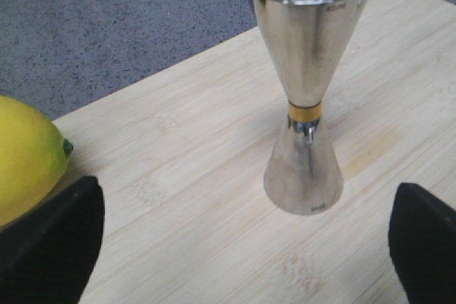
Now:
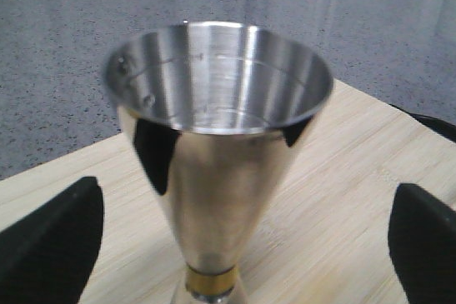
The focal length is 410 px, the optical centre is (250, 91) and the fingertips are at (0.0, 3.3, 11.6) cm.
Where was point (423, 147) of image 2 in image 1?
out of view
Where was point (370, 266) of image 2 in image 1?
[424, 125]
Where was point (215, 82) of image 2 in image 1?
out of view
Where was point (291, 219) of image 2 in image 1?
[361, 97]
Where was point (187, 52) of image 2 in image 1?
out of view
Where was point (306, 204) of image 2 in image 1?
[373, 86]
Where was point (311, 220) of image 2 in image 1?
[377, 97]
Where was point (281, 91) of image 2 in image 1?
out of view
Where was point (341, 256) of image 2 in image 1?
[401, 120]
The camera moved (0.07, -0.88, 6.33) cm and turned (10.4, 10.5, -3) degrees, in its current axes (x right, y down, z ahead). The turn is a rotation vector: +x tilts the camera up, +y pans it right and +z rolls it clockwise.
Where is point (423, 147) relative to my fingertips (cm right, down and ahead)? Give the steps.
Same point in image 1: out of view, so can't triangulate
Depth by eye ≈ 26.4 cm
Right of the camera = (x - centre x) × depth / focal length = (423 - 250) × 26.4 / 410 = 11.1 cm
Down from the camera = (y - centre y) × depth / focal length = (147 - 91) × 26.4 / 410 = 3.6 cm
From the fingertips = (right, down, depth) - fingertips = (11.1, 3.6, 26.4) - (0.0, 3.3, 11.6) = (11.1, 0.3, 14.8) cm
If I closed now, would that point be between the fingertips? no
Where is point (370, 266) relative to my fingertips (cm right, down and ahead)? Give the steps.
Same point in image 1: (424, 125)
Lens distortion: small
With the camera's turn undone = (424, 125) rotated by (-10.4, -10.5, 3) degrees = (341, 205)
Parallax in y = 205 - 266 = -61 px
Pixels from centre = 205 - 91 = 114 px
Depth = (focal length × move down - pixels from centre × move ahead) / parallax = (410 × (-0.88) - 114 × 6.33) / (-61) = (-360.8 - 721.62) / (-61) = -1082.42 / (-61) = 17.7 cm
Right of the camera = (x - centre x) × depth / focal length = (370 - 250) × 17.7 / 410 = 5.2 cm
Down from the camera = (y - centre y) × depth / focal length = (266 - 91) × 17.7 / 410 = 7.6 cm
From the fingertips = (right, down, depth) - fingertips = (5.2, 7.6, 17.7) - (0.0, 3.3, 11.6) = (5.2, 4.3, 6.1) cm
If I closed now, would that point be between the fingertips? no
